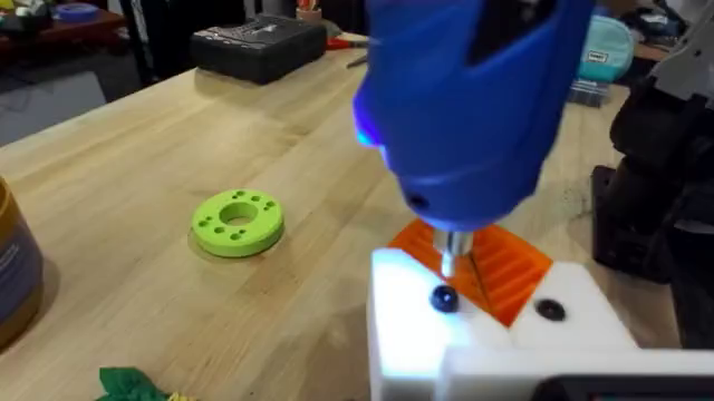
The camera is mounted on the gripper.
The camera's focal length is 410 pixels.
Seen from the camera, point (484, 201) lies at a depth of 12.1 centimetres.
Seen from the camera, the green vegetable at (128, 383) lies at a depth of 26.0 centimetres.
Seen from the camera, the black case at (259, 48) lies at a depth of 69.9 centimetres.
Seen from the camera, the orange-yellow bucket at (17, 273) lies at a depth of 29.1 centimetres.
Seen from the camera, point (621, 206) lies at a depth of 42.2 centimetres.
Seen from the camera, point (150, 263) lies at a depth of 37.6 centimetres.
